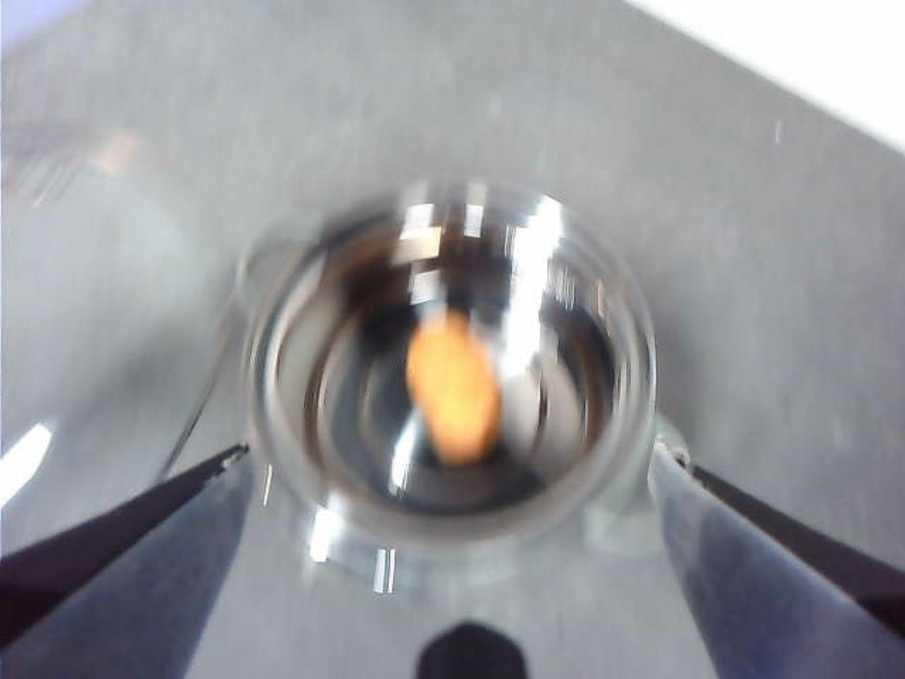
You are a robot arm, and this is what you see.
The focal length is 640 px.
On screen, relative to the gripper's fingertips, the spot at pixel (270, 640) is lower.
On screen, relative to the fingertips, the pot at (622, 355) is higher.
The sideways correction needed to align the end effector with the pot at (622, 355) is 9.3 centimetres to the right.
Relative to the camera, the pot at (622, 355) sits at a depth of 37.1 centimetres.
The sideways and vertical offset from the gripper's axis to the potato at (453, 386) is 0.6 centimetres to the left and 11.6 centimetres down.
